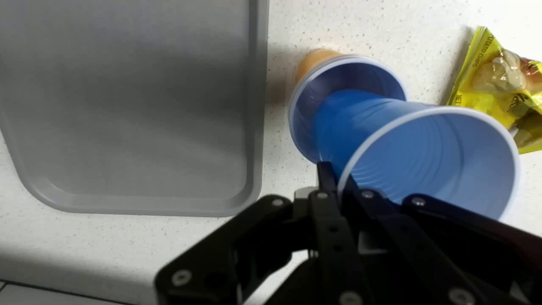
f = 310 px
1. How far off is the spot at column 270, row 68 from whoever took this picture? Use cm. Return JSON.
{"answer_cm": 34.5}
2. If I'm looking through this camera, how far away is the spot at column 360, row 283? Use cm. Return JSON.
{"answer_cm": 7.4}
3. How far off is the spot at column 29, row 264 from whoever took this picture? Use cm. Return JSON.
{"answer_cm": 48.6}
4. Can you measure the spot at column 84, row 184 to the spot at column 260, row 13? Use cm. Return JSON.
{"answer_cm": 31.6}
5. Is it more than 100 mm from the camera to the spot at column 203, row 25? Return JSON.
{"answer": true}
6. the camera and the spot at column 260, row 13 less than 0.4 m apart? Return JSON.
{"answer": true}
